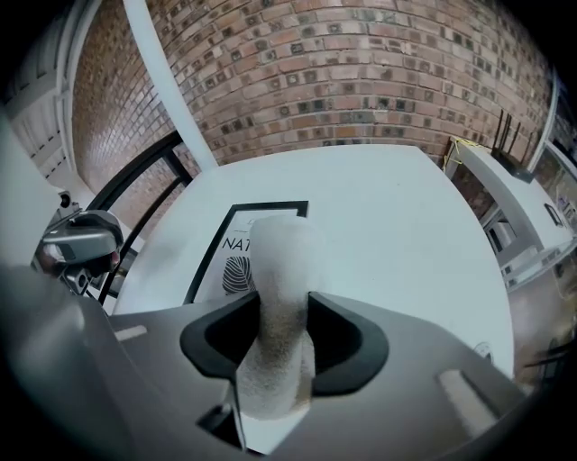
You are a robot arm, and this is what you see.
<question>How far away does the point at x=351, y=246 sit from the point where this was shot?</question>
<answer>Roughly 16.8 cm from the viewpoint.</answer>
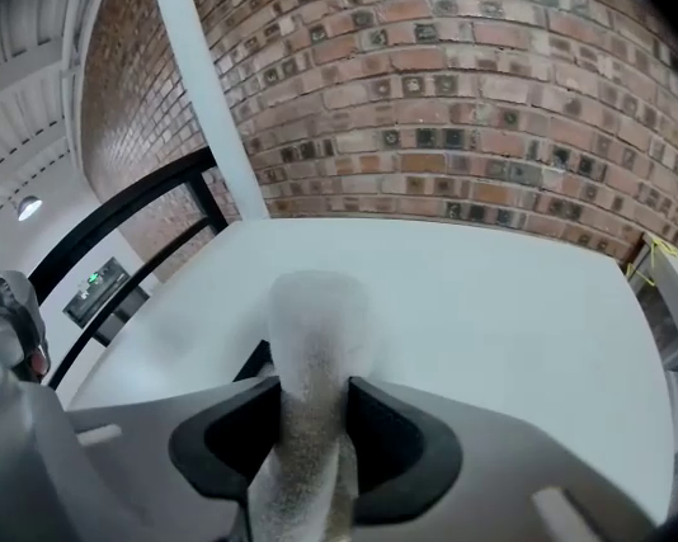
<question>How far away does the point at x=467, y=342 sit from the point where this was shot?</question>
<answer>Roughly 14.8 cm from the viewpoint.</answer>
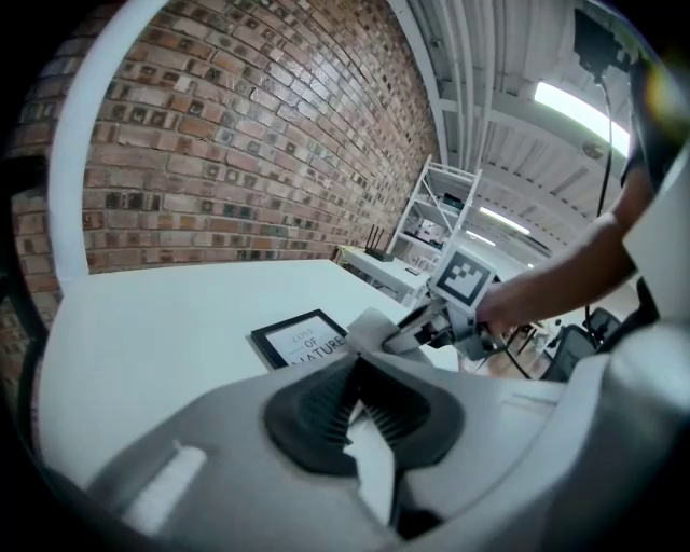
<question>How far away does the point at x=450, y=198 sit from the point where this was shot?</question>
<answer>Roughly 155.4 cm from the viewpoint.</answer>
